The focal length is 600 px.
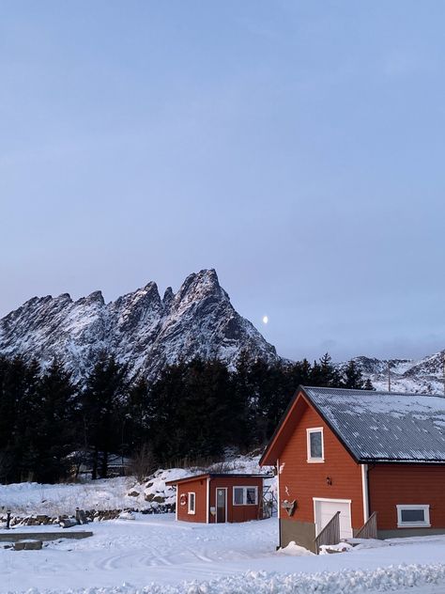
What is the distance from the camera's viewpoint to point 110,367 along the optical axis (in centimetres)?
6444

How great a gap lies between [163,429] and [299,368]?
17935 millimetres

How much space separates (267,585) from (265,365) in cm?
5736

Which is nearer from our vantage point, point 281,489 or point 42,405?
point 281,489

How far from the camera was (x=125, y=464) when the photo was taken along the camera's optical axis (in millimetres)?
62344

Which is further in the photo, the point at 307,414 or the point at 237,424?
the point at 237,424

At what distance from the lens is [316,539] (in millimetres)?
20406

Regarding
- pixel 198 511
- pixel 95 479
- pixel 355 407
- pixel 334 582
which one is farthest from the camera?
pixel 95 479

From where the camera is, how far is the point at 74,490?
4519 centimetres

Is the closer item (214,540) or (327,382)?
(214,540)

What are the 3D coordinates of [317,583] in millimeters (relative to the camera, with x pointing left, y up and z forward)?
(-1729, -5187, 10969)

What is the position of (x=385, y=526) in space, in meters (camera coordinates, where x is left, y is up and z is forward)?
(-5.43, -7.65, 20.16)

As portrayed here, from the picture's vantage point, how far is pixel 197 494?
3569cm

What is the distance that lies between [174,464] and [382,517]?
34.1 m

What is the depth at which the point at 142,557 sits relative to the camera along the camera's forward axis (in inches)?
842

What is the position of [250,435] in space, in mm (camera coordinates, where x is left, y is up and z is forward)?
(-2743, -13717, 59875)

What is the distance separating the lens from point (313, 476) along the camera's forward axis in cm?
2355

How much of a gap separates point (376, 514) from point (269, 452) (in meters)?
6.81

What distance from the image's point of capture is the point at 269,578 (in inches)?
456

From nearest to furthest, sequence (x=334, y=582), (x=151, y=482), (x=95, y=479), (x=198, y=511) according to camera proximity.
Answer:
(x=334, y=582) < (x=198, y=511) < (x=151, y=482) < (x=95, y=479)

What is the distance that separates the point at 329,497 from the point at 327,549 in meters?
3.46

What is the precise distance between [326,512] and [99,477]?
3852 centimetres

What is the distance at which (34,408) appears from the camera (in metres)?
57.0
